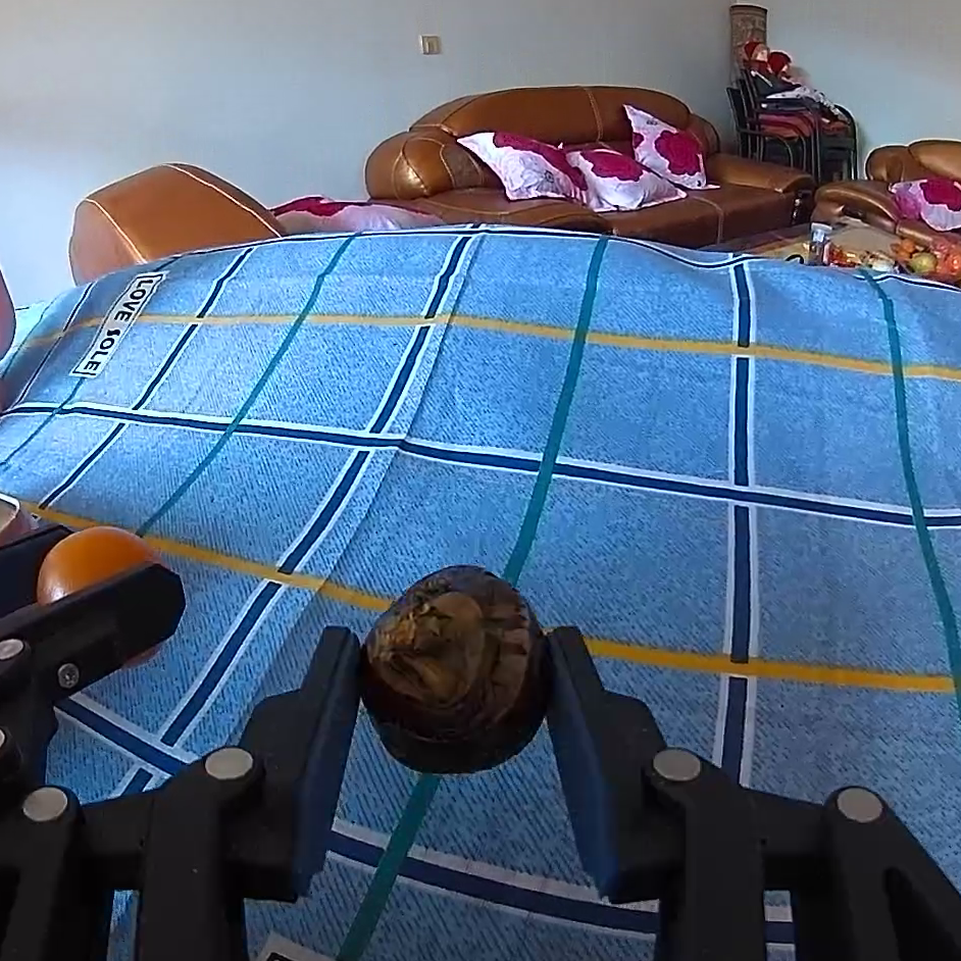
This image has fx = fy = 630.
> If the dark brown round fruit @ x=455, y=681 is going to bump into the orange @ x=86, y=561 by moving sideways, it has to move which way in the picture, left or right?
left
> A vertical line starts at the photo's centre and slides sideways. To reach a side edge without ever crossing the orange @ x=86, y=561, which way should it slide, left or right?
right
